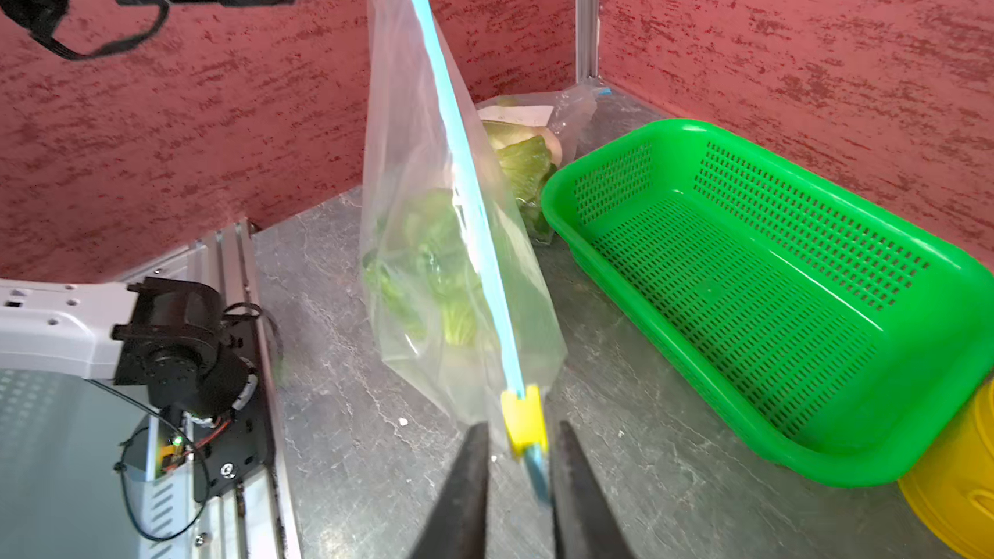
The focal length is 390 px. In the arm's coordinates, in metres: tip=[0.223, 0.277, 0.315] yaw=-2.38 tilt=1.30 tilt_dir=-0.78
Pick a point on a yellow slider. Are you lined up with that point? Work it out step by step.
Yellow slider: pixel (522, 414)
Going straight down, the gripper lands at: (515, 448)
Error right in the image: about 0.003 m
Error up in the image: about 0.004 m
Image right, in the arm's axes = (cos(yaw), sin(yaw)) = (cos(-2.38), sin(-2.38)) = (-0.724, -0.690)
Image up, in the arm's axes = (-sin(yaw), cos(yaw)) = (0.690, -0.724)
Move = error right * image right + error up * image up = 0.003 * (-0.724, -0.690) + 0.004 * (0.690, -0.724) = (0.001, -0.005) m
Goal = tip + move = (0.223, 0.277) + (0.001, -0.005) = (0.224, 0.272) m
Length of the move = sqrt(0.001^2 + (-0.005)^2) = 0.005 m
Lined up (within 0.02 m)? 0.005 < 0.02, so yes
